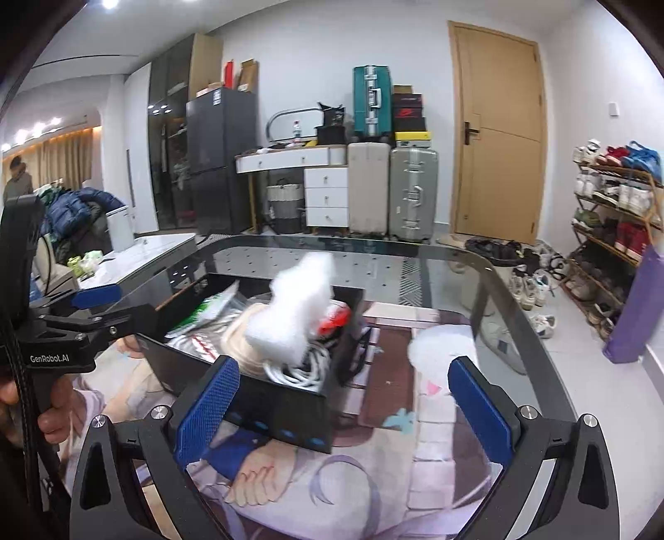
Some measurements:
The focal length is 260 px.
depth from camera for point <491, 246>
I'd say 1055 mm.
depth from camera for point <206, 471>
I'd say 131 mm.
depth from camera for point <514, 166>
I'd say 1721 mm.
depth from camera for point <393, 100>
I'd say 1523 mm.
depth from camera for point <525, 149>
I'd say 1603 mm.
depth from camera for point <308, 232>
I'd say 2119 mm.
